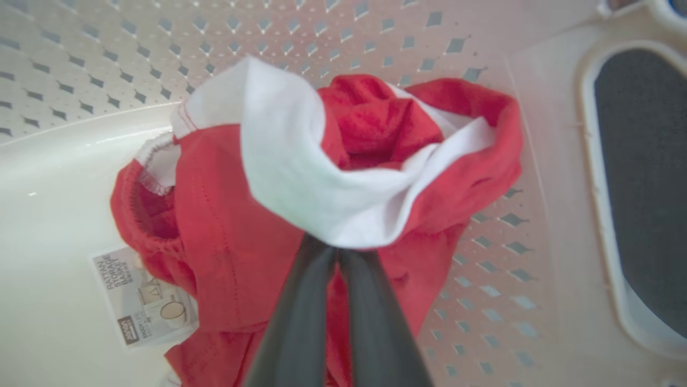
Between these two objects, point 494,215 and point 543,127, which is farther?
point 494,215

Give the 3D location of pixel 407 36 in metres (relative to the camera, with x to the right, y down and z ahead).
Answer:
(0.026, -0.059, 0.103)

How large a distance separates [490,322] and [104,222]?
0.701 ft

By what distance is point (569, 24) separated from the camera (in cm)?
6.8

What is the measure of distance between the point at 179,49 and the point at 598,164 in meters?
0.16

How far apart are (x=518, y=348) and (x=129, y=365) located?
208 millimetres

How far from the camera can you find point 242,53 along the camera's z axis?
0.12 meters

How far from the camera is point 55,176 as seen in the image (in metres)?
0.14

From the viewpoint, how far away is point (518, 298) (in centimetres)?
10.7

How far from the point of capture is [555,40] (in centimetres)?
7.2

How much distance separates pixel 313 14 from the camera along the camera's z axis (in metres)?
0.11

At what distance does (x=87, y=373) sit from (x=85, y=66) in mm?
169

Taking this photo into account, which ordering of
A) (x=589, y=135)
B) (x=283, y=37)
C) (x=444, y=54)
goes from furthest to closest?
1. (x=283, y=37)
2. (x=444, y=54)
3. (x=589, y=135)

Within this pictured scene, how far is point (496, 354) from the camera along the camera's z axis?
0.12 meters

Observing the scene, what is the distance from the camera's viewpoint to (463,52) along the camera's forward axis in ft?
0.30

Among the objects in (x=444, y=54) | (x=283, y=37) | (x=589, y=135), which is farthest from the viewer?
(x=283, y=37)

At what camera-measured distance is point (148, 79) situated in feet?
0.41

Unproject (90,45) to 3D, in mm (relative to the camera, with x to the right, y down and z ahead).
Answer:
(-99, -55, 96)

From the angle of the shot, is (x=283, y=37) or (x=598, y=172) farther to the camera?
(x=283, y=37)

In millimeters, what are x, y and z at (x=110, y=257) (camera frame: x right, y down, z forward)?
(-138, 42, 149)

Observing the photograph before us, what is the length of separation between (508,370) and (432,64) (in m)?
0.13

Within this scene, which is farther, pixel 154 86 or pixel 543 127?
pixel 154 86

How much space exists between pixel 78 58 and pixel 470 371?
0.731ft
